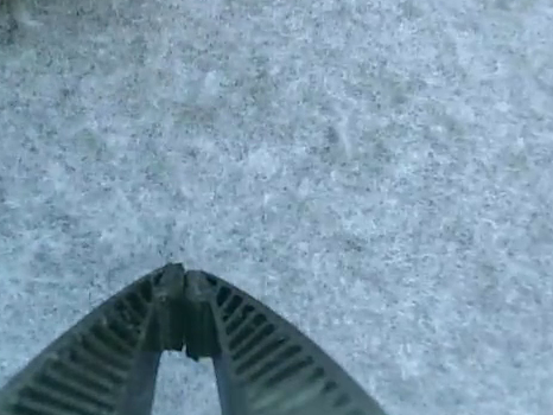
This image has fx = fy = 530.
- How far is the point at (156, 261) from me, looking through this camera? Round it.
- In camera coordinates, the point at (156, 261) has a depth of 14 centimeters.
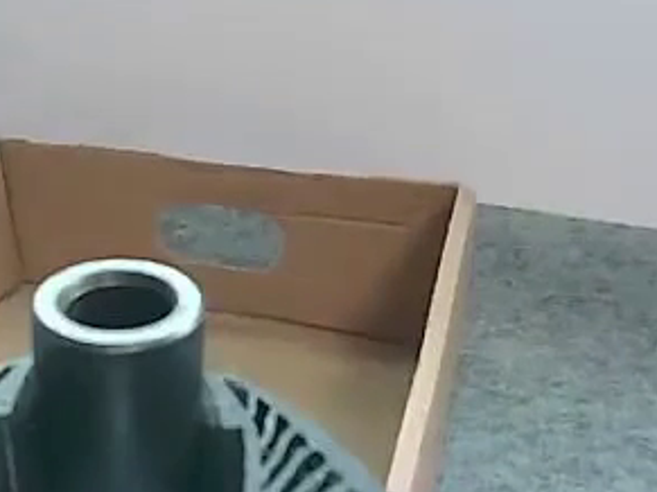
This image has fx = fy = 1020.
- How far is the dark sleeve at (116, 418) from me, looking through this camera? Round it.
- In camera coordinates, the dark sleeve at (116, 418) has a depth of 11 centimeters.
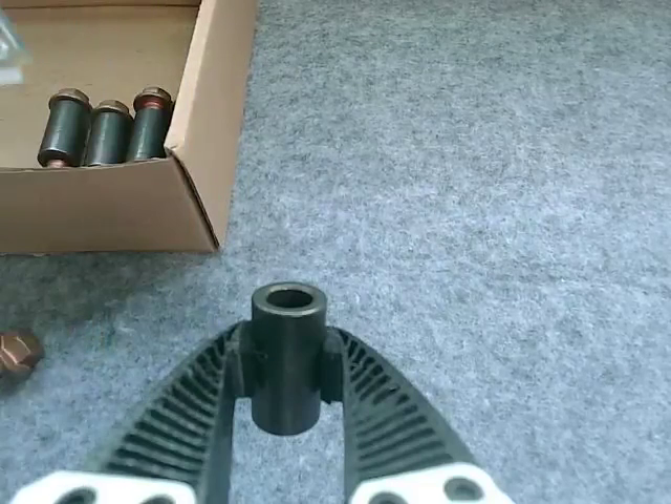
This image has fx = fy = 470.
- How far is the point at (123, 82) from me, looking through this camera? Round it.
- In camera coordinates, the point at (123, 82) has a depth of 26 centimeters.
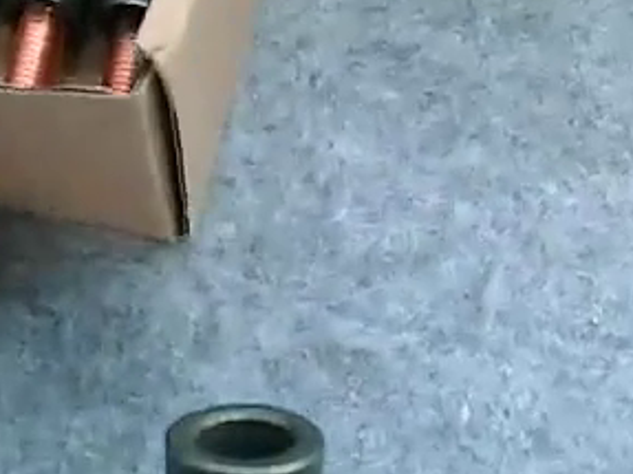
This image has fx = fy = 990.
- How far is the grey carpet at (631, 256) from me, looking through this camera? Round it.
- In camera coordinates, the grey carpet at (631, 256) has a depth of 20 centimeters.
